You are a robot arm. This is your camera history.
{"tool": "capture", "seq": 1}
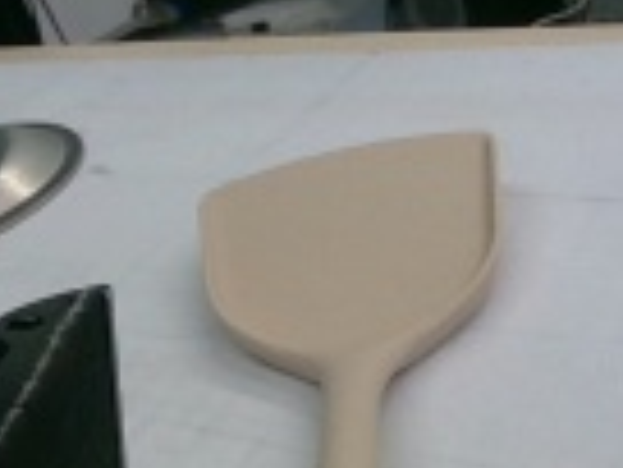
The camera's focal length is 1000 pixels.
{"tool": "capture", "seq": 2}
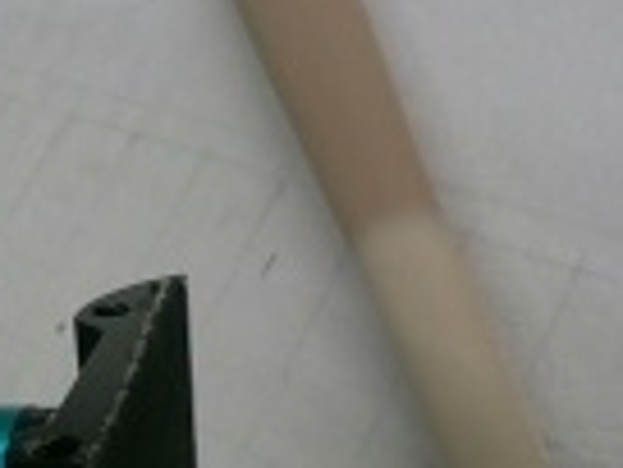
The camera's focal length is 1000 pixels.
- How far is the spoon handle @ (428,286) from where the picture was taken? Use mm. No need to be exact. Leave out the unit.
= 160
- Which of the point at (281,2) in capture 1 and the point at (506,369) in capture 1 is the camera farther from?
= point at (281,2) in capture 1
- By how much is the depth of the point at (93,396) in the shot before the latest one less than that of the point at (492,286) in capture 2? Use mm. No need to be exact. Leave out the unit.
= 69
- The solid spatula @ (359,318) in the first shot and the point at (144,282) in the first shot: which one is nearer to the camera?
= solid spatula @ (359,318) in the first shot
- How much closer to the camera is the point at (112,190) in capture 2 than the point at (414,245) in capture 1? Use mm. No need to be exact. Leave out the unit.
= 99
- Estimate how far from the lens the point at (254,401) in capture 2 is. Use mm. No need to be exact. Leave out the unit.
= 169
